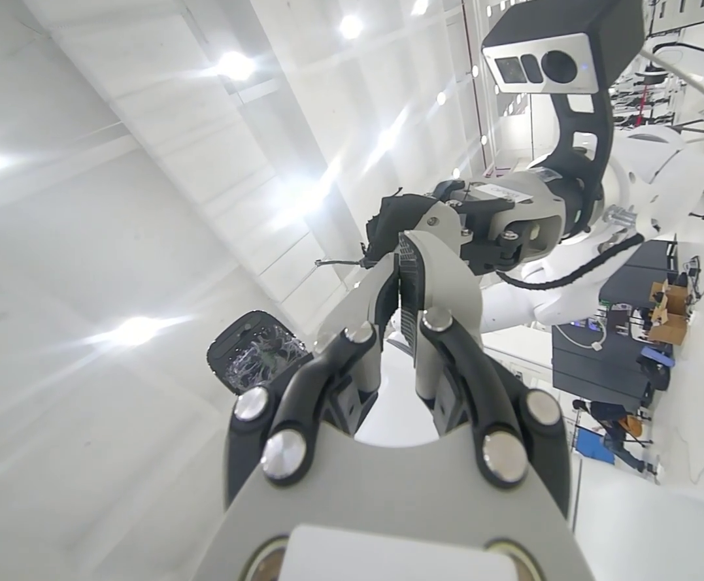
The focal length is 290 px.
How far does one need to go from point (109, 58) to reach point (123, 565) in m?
5.675

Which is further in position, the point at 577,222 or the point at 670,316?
the point at 670,316

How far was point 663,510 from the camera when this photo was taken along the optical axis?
0.256 metres

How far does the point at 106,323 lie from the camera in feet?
13.444

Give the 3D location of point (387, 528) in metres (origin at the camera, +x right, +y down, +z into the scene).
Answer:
(0.007, 0.039, 0.055)

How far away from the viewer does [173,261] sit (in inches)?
167.46

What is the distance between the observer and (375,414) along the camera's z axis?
1.434 feet

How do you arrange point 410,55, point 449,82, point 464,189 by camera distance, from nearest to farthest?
point 464,189, point 410,55, point 449,82

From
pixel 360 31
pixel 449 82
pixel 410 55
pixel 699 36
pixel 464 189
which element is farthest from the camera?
pixel 449 82

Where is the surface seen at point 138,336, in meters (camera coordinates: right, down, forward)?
(-2.575, 0.504, 4.248)

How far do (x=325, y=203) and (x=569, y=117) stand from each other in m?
5.318

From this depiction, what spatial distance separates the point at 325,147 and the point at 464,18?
17.216 ft

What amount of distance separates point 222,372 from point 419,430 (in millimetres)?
411

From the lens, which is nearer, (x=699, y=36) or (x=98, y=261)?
(x=699, y=36)

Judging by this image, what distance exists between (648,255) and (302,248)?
5.456 meters

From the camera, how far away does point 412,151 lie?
19.509 feet

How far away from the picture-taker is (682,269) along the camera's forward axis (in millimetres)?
3234

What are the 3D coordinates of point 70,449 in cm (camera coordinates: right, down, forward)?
(-288.6, 159.4, 388.7)

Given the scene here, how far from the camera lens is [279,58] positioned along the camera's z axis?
4009mm

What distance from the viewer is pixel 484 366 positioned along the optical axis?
74 mm

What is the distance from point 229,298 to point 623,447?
6566 millimetres

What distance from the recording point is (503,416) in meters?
0.065

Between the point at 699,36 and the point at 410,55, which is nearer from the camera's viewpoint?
the point at 699,36
